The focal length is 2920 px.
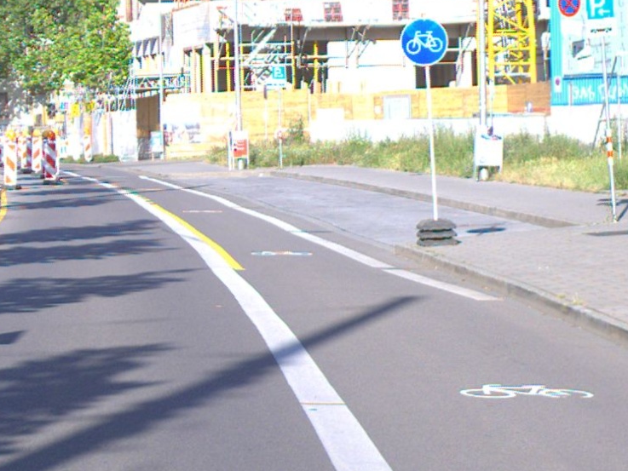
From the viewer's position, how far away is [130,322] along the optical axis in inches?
899

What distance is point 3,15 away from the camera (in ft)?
236

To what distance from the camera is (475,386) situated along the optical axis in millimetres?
17844

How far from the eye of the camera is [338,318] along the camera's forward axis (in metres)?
23.7

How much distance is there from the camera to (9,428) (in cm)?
1484

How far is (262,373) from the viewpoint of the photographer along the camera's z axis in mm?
18404

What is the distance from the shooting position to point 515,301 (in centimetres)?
2619

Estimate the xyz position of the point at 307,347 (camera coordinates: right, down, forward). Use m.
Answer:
(-0.05, 0.77, 20.34)

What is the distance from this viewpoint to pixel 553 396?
17.1 meters

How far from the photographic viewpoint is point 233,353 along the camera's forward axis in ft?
65.5
